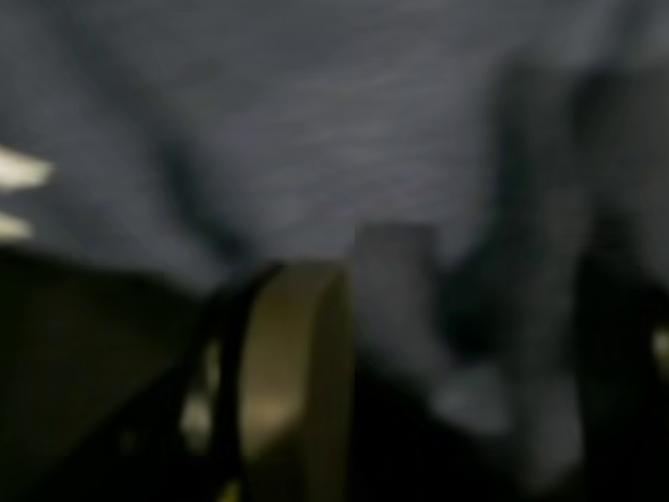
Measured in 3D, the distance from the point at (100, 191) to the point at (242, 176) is 3.0 centimetres.
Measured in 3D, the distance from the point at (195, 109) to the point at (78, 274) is 4.5 centimetres.
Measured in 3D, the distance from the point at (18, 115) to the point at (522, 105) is 11.0 centimetres.
